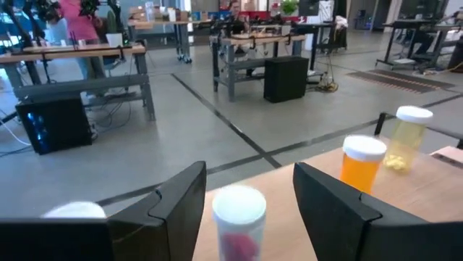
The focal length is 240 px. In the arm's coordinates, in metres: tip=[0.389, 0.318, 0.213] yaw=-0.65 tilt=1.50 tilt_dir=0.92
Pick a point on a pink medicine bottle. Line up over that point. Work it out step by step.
Pink medicine bottle: at (239, 221)
Going straight down, the gripper lands at: (254, 196)
Offset right in the image ≈ -0.008 m
Offset up in the image ≈ -0.013 m
Image right, in the arm's axes = (cos(yaw), sin(yaw)) = (cos(-0.65), sin(-0.65)) = (0.796, -0.605)
Image up, in the arm's axes = (-sin(yaw), cos(yaw)) = (0.605, 0.796)
Move = offset right * image right + offset up * image up = -0.008 * (0.796, -0.605) + (-0.013) * (0.605, 0.796) = (-0.014, -0.006) m
New position = tip + move = (0.389, 0.318) + (-0.014, -0.006) = (0.375, 0.312) m
Distance to move = sqrt((-0.014)^2 + (-0.006)^2) = 0.015 m
Lined up before the move (within 0.02 m)? 0.015 < 0.02, so yes
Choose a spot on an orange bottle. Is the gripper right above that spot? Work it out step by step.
Orange bottle: at (361, 164)
Going straight down, the gripper lands at: (254, 196)
Offset right in the image ≈ 0.075 m
Offset up in the image ≈ 0.042 m
Image right, in the arm's axes = (cos(yaw), sin(yaw)) = (cos(-0.65), sin(-0.65)) = (0.796, -0.605)
Image up, in the arm's axes = (-sin(yaw), cos(yaw)) = (0.605, 0.796)
Move = offset right * image right + offset up * image up = 0.075 * (0.796, -0.605) + 0.042 * (0.605, 0.796) = (0.085, -0.012) m
New position = tip + move = (0.389, 0.318) + (0.085, -0.012) = (0.474, 0.306) m
Distance to move = sqrt(0.085^2 + (-0.012)^2) = 0.086 m
Lined up (within 0.02 m)? 0.086 >= 0.02, so no
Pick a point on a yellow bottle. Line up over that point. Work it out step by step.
Yellow bottle: at (407, 138)
Going straight down, the gripper lands at: (254, 196)
Offset right in the image ≈ 0.154 m
Offset up in the image ≈ 0.106 m
Image right, in the arm's axes = (cos(yaw), sin(yaw)) = (cos(-0.65), sin(-0.65)) = (0.796, -0.605)
Image up, in the arm's axes = (-sin(yaw), cos(yaw)) = (0.605, 0.796)
Move = offset right * image right + offset up * image up = 0.154 * (0.796, -0.605) + 0.106 * (0.605, 0.796) = (0.187, -0.009) m
New position = tip + move = (0.389, 0.318) + (0.187, -0.009) = (0.576, 0.309) m
Distance to move = sqrt(0.187^2 + (-0.009)^2) = 0.187 m
Lined up before the move (within 0.02 m)? 0.187 >= 0.02, so no
